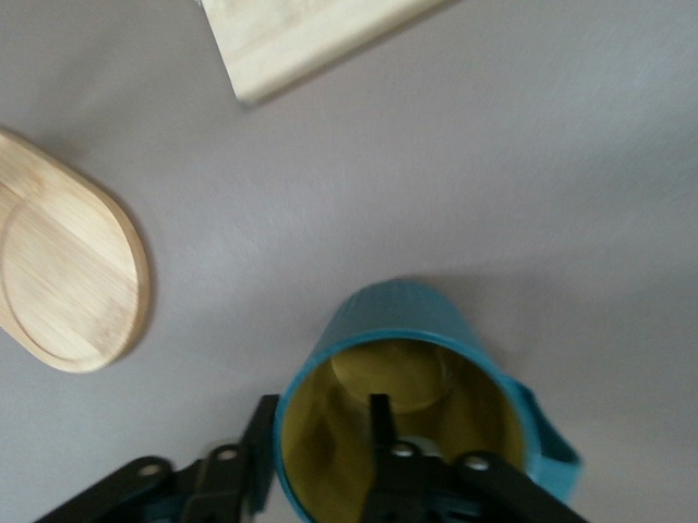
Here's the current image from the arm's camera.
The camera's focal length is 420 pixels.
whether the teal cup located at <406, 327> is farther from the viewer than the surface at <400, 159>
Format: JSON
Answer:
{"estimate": false}
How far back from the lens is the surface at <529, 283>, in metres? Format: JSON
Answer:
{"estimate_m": 0.209}
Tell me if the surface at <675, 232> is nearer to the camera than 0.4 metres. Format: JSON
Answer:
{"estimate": true}
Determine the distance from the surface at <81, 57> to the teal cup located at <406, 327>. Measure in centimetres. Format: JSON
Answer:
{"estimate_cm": 27.8}
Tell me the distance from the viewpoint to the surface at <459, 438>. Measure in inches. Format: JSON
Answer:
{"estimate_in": 7.2}
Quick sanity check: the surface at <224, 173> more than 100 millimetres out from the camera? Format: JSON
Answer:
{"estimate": true}
